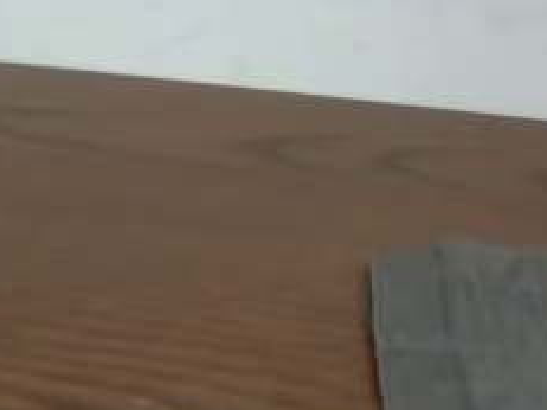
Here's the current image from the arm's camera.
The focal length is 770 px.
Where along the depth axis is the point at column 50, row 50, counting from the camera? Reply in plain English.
It's roughly 0.596 metres from the lens.

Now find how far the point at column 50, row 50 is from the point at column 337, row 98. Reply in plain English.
Estimated: 0.217 metres.

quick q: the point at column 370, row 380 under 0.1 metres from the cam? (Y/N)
N

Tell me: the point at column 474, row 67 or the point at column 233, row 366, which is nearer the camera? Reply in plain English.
The point at column 233, row 366 is closer.

